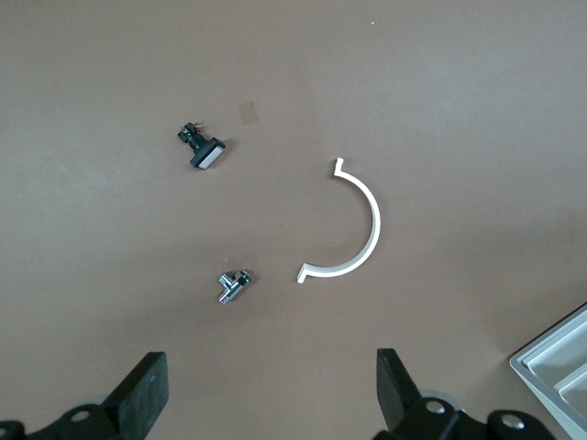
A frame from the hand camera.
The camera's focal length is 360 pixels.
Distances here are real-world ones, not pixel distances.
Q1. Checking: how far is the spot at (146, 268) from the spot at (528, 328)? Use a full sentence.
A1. In the real scene, the spot at (146, 268) and the spot at (528, 328) are separated by 0.605 meters, point to point.

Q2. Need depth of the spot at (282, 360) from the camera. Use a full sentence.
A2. The range from the camera to the spot at (282, 360) is 0.569 meters.

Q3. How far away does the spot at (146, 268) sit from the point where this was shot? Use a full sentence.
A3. Looking through the camera, the spot at (146, 268) is about 0.551 meters away.

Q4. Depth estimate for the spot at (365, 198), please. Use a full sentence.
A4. Measured from the camera, the spot at (365, 198) is 0.526 meters away.

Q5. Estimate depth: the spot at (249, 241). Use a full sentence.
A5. The distance between the lens and the spot at (249, 241) is 0.541 meters.

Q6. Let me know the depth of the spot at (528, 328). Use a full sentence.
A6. The estimated depth of the spot at (528, 328) from the camera is 0.551 meters.

